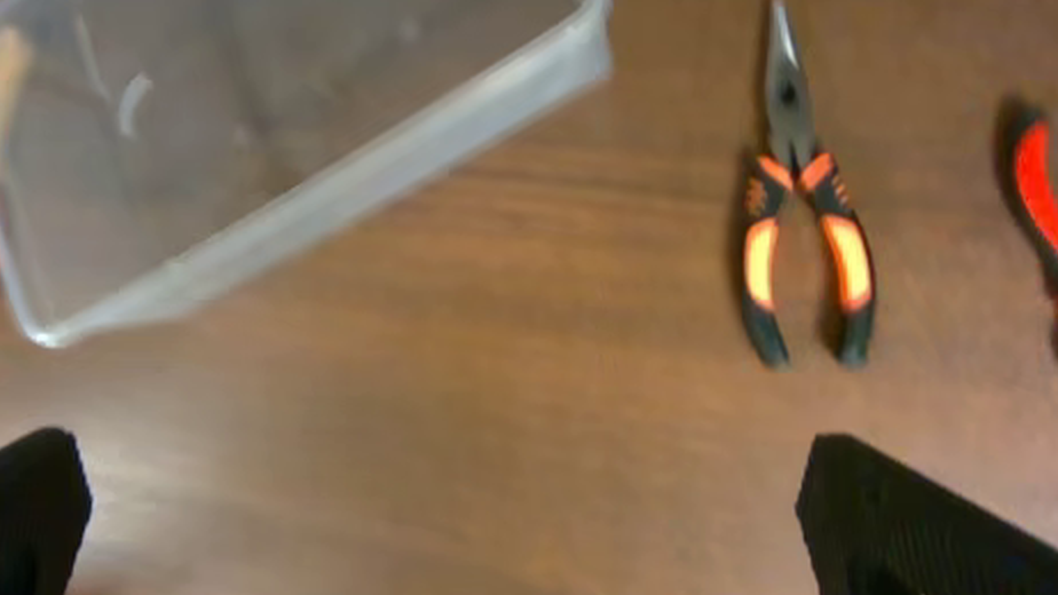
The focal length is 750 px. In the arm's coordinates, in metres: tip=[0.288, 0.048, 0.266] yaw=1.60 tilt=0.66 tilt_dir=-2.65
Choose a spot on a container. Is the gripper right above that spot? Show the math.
Container: pixel (319, 12)
Where the gripper would land: (635, 355)
Gap right in the image ≈ -0.176 m
Gap up in the image ≈ 0.194 m
Image right, in the arm's axes = (cos(yaw), sin(yaw)) = (cos(1.60), sin(1.60)) = (-0.029, 1.000)
Image up, in the arm's axes = (-sin(yaw), cos(yaw)) = (-1.000, -0.029)
Move = gap right · image right + gap up · image up = -0.176 · (-0.029, 1.000) + 0.194 · (-1.000, -0.029) = (-0.189, -0.182) m
Goal = tip + move = (0.288, 0.048) + (-0.189, -0.182) = (0.099, -0.134) m
Distance to move = √((-0.189)² + (-0.182)²) = 0.262 m
Lined up (within 0.02 m)? 0.262 ≥ 0.02, so no
